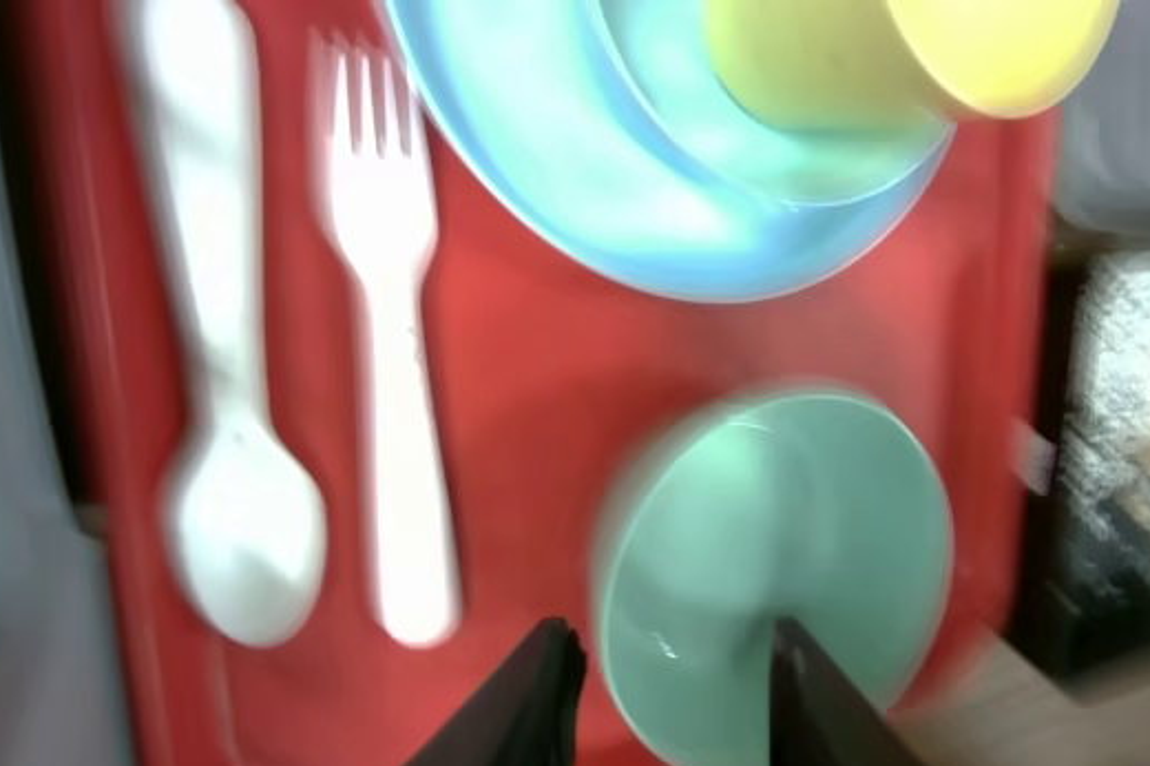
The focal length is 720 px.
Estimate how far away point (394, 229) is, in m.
0.19
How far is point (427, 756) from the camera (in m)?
0.06
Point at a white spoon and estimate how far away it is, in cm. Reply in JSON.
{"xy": [222, 446], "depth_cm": 18.0}
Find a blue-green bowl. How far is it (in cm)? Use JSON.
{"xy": [808, 578], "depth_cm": 25.4}
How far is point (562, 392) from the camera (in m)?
0.22
